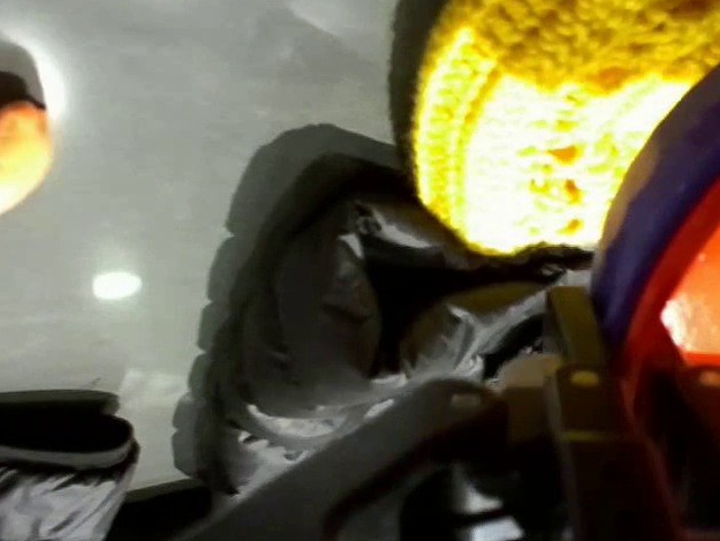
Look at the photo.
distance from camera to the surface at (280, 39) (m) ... 0.25
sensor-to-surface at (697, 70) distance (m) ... 0.23
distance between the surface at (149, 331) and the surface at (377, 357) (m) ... 0.15
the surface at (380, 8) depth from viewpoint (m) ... 0.25
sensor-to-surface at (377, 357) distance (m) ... 0.27
